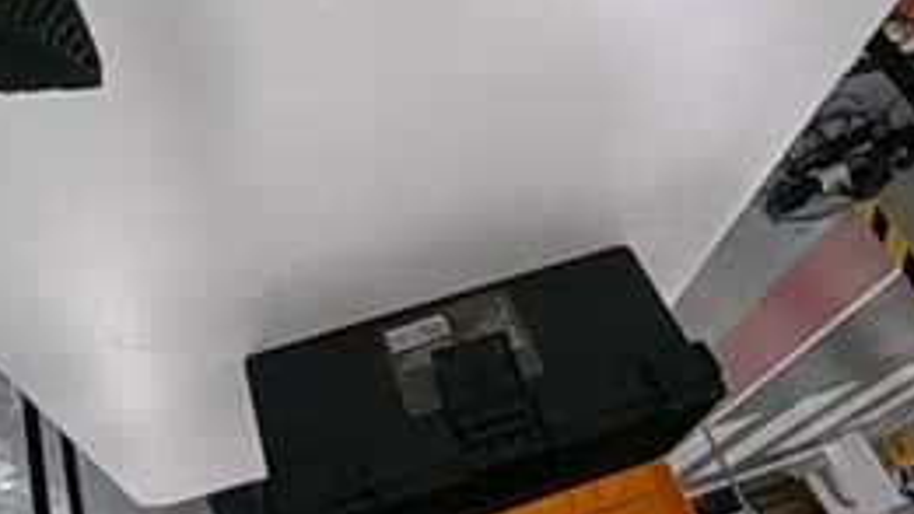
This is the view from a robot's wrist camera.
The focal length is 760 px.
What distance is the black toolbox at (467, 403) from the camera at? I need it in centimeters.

55.1 cm.

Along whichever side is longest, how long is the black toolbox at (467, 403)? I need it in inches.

12.7 in.

